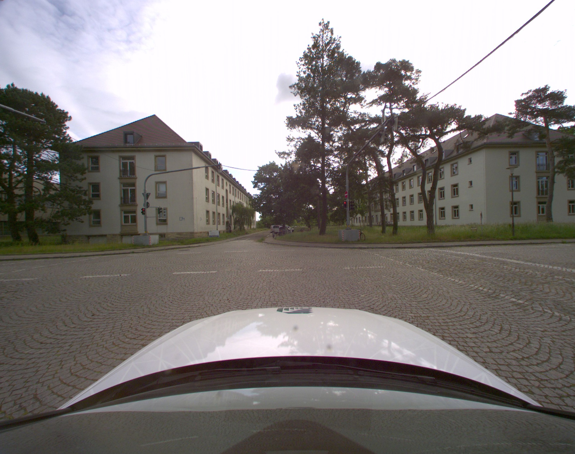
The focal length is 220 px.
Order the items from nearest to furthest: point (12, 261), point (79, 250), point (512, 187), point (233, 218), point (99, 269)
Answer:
1. point (99, 269)
2. point (12, 261)
3. point (79, 250)
4. point (512, 187)
5. point (233, 218)

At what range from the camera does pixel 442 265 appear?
301 inches

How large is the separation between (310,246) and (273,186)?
20827 mm

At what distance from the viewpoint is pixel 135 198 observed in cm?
2785

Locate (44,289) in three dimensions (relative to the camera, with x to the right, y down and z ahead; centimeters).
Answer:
(-676, 171, 587)

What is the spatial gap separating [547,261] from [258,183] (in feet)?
114

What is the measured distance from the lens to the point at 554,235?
16205mm

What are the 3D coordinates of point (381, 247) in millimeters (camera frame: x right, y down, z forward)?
(6046, 1463, 14462)

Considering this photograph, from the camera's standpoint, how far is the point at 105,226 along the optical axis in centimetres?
2772

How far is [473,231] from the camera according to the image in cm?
1714

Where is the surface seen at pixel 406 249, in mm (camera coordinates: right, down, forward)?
(6909, 1422, 12968)

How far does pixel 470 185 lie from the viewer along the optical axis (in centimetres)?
3247

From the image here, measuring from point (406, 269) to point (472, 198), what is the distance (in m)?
34.4

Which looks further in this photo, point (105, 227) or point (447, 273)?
point (105, 227)

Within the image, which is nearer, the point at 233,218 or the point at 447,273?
the point at 447,273

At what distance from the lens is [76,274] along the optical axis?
766cm

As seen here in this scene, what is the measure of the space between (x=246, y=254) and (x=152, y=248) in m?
11.3

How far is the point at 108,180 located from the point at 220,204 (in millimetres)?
16306

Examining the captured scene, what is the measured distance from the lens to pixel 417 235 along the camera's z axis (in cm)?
1766

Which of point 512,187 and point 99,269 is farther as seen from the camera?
point 512,187

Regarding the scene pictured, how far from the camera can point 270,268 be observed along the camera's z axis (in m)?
7.83

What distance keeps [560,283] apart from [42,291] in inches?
520

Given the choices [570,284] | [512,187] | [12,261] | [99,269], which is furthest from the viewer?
[512,187]
